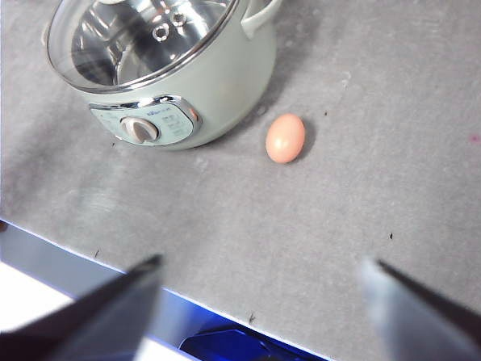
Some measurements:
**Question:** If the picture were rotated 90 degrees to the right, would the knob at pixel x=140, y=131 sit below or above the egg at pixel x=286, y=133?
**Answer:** above

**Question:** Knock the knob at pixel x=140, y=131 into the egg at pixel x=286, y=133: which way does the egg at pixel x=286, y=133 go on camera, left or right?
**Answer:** right

